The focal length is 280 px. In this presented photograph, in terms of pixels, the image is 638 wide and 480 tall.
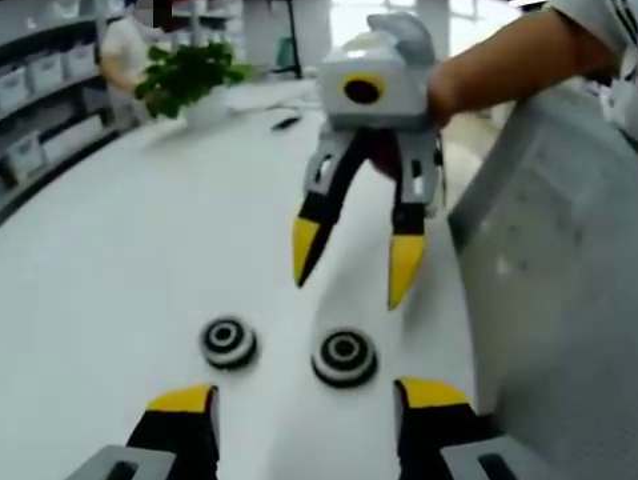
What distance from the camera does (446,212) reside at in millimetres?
340

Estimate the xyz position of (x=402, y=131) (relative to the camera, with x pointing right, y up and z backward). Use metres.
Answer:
(0.062, 0.079, -0.190)

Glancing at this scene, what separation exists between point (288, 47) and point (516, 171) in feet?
6.646

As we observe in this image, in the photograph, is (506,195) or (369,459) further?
(506,195)

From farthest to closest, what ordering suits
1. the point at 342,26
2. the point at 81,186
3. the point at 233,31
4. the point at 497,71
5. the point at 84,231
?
the point at 342,26
the point at 233,31
the point at 81,186
the point at 84,231
the point at 497,71

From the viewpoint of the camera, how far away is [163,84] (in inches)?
24.21

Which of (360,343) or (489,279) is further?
(489,279)

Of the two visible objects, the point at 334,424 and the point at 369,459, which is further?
the point at 334,424

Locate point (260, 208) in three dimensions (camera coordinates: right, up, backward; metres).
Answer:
(-0.075, 0.041, -0.360)

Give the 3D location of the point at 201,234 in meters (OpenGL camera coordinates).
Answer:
(-0.141, 0.008, -0.322)

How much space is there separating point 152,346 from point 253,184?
0.285 meters

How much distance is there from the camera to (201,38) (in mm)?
2719

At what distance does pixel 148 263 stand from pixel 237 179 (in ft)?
0.690

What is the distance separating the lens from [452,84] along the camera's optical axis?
222mm

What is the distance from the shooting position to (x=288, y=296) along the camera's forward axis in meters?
0.239

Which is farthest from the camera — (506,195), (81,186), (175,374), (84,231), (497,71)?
(81,186)

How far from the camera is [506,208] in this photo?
25.6 cm

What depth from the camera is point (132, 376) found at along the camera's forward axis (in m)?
0.171

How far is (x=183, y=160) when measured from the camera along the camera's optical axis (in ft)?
1.821

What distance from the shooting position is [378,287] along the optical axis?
243 mm

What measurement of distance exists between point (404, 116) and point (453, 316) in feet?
0.526

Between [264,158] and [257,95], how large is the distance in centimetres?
92.8

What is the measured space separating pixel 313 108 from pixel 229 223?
2.173ft
